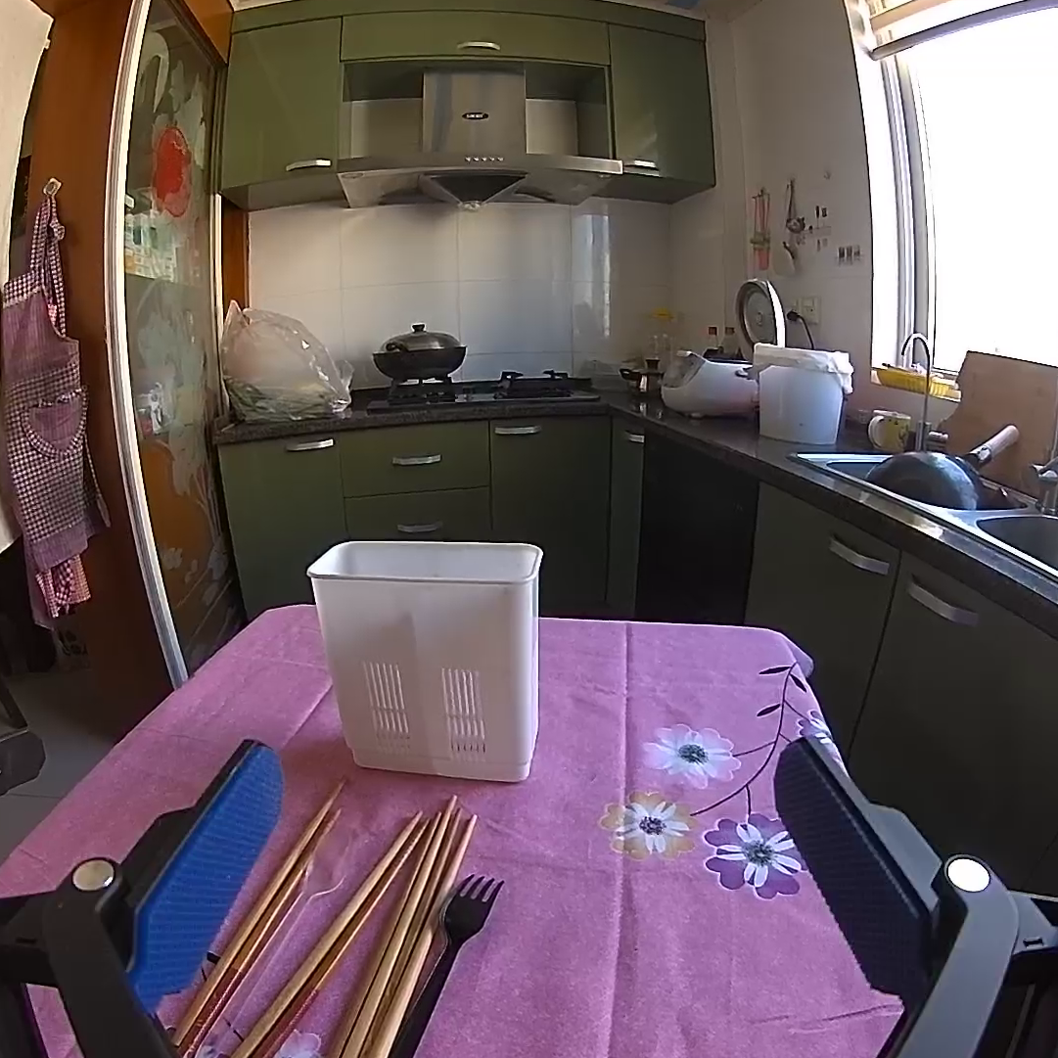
In the real world, how wide is the white slotted utensil holder? (Unit: cm) Answer in a sentence.
I'd put it at 13.9 cm.

Please give distance of the white slotted utensil holder located at (433, 656) from the black plastic fork located at (451, 944). (Unit: cm) Tell me briefly.
Roughly 17.4 cm.

the depth at the black plastic fork? (Unit: cm) Answer in a sentence.
It's about 27.9 cm away.

